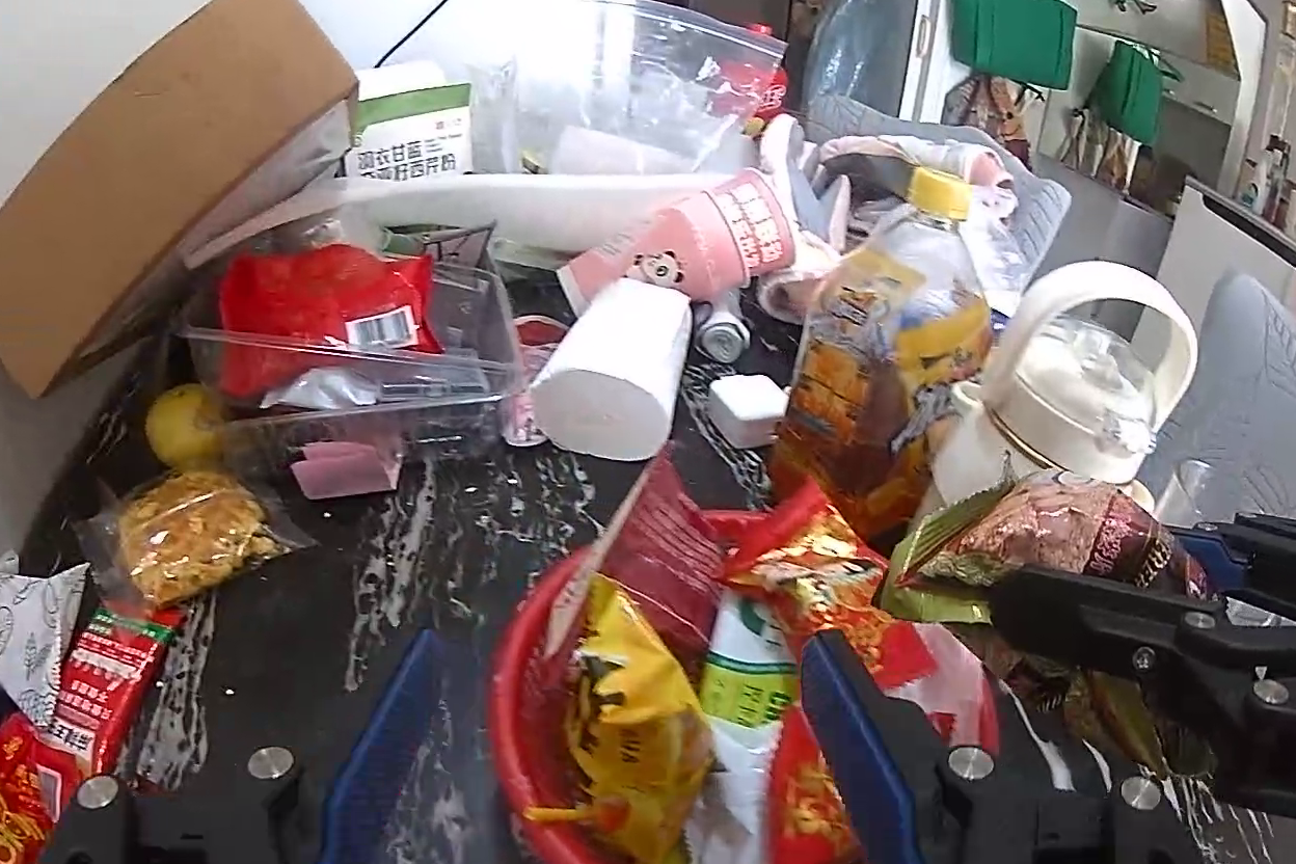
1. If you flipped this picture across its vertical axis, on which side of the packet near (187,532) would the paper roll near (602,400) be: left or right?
Left
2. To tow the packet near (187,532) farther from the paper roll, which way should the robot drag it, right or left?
Left
